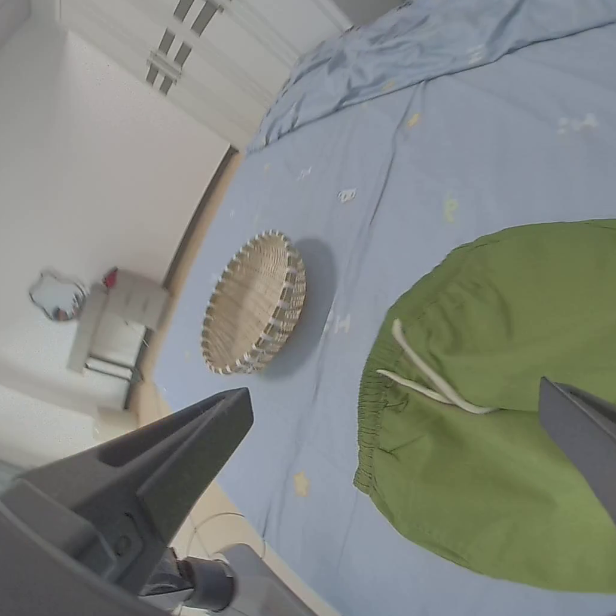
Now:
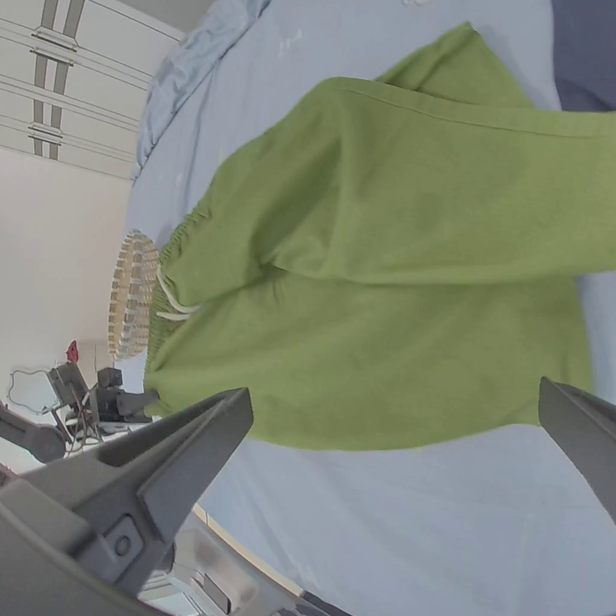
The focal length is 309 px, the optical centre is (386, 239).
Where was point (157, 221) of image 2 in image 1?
[299, 223]
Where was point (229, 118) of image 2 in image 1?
[464, 167]
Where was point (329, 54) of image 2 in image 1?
out of view
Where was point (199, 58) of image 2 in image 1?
[396, 67]
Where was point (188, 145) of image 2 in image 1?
[370, 160]
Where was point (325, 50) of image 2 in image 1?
out of view
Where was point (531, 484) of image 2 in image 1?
out of view
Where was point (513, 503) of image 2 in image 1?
out of view
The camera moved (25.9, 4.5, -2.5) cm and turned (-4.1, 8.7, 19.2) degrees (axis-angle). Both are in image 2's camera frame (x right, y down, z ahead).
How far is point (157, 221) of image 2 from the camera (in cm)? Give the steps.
Same point in image 1: (299, 223)
Lens distortion: too large to triangulate
Depth by eye ≈ 64.8 cm
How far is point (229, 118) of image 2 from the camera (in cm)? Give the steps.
Same point in image 1: (464, 167)
Lens distortion: too large to triangulate
Depth by eye ≈ 45.7 cm
